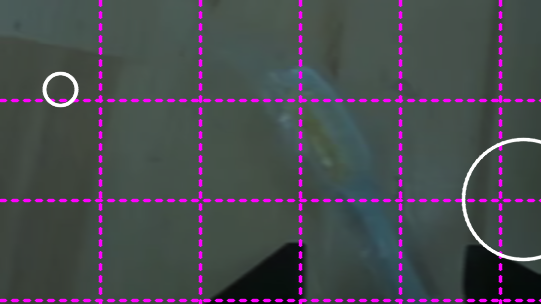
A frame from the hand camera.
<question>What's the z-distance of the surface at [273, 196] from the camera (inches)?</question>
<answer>Somewhere near 4.9 in.</answer>
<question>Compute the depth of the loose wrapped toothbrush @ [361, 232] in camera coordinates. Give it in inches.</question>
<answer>Close to 4.8 in.</answer>
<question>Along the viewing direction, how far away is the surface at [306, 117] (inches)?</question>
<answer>Its depth is about 5.1 in.</answer>
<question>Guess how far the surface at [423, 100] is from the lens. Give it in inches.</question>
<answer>It's roughly 5.2 in from the lens.</answer>
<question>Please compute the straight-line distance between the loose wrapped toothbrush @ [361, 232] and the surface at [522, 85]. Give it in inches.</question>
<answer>They're about 2.4 in apart.</answer>
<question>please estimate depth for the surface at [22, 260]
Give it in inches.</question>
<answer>Around 4.7 in.</answer>
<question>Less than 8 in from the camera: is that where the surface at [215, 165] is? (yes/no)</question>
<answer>Yes</answer>
